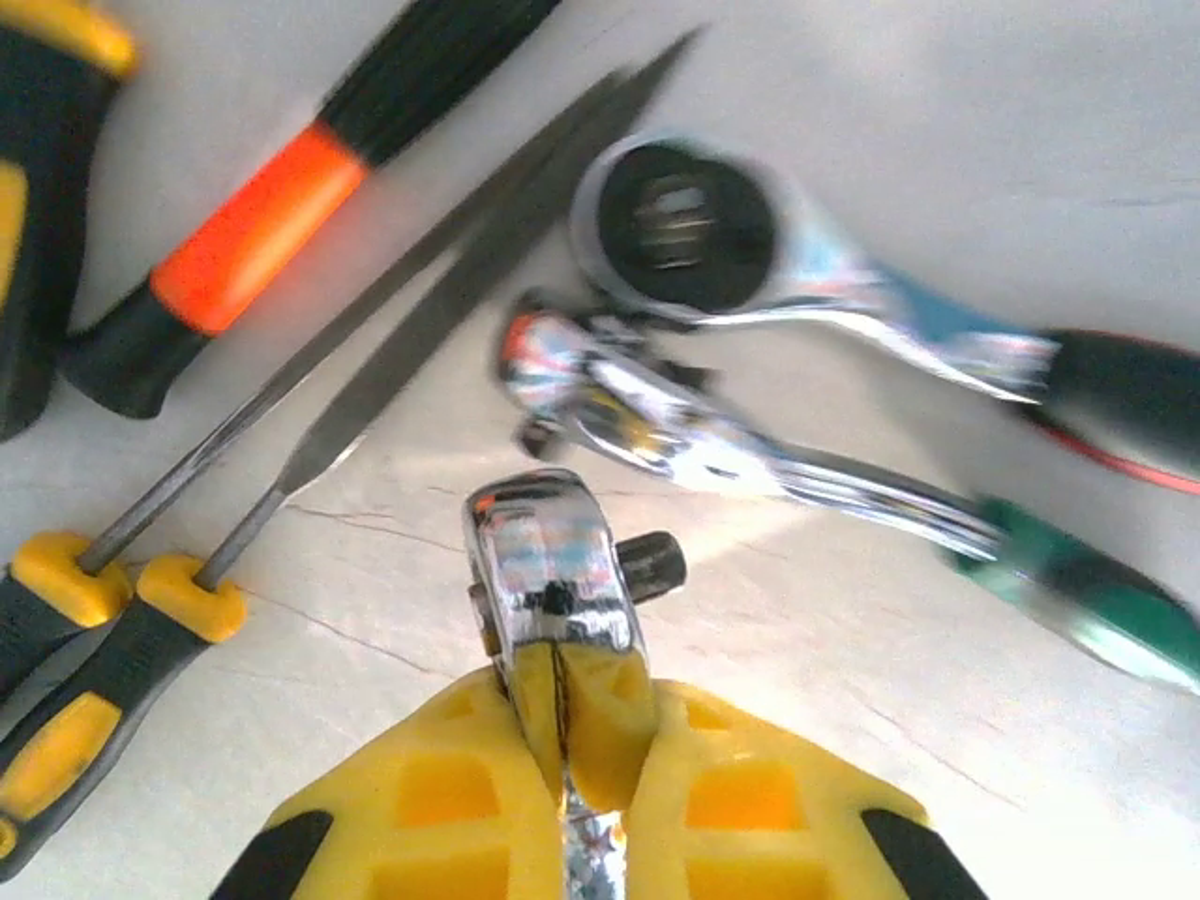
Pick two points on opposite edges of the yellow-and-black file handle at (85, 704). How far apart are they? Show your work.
Physical span ≈ 1.4 cm
Edge pixels: (62, 683), (129, 744)
Span in the image = √((129 − 62)² + (744 − 683)²) = 91 px
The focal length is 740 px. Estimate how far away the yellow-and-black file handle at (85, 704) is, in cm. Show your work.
Distance from the camera = focal length × physical span ÷ span in the image = 740 × 1.4 ÷ 91 = 11.4 cm
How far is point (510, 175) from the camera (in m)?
0.11
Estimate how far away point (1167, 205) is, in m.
0.13
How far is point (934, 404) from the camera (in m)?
0.13
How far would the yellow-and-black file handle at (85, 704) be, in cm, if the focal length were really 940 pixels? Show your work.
Distance from the camera = focal length × physical span ÷ span in the image = 940 × 1.4 ÷ 91 = 14.5 cm
